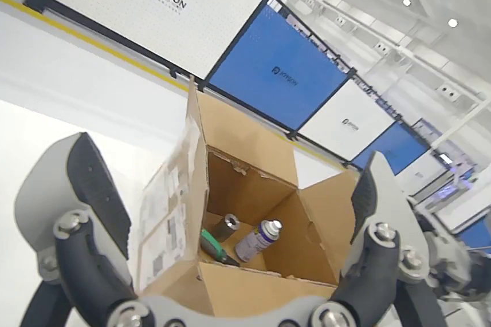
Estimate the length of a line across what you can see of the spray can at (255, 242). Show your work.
True size: about 10.8 cm
Endpoints: (239, 257), (279, 221)
Size in pixels = sqrt((279 - 239)^2 + (257 - 221)^2) = 54 px
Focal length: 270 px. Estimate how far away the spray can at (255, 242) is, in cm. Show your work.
Distance = focal length * true size / size in pixels = 270 * 10.8 / 54 = 54.0 cm
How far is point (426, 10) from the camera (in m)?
6.49
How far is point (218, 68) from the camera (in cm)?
276.6
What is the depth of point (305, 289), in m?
0.39
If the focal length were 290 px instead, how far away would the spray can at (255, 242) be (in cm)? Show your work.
Distance = focal length * true size / size in pixels = 290 * 10.8 / 54 = 58.0 cm
